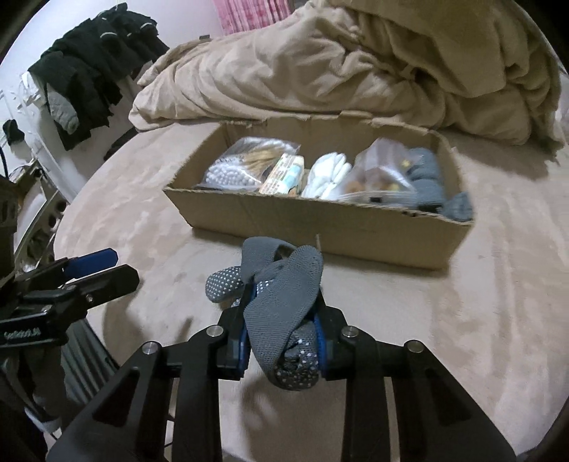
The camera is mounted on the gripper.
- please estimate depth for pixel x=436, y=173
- Estimated at 14.9 centimetres.
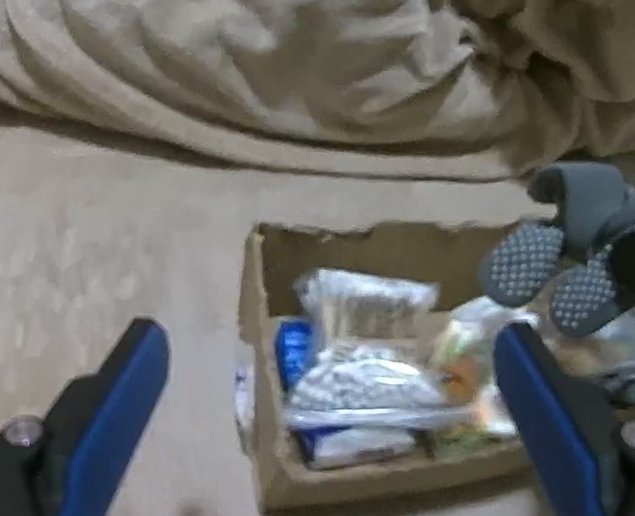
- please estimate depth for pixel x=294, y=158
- Estimated at 38.1 centimetres.
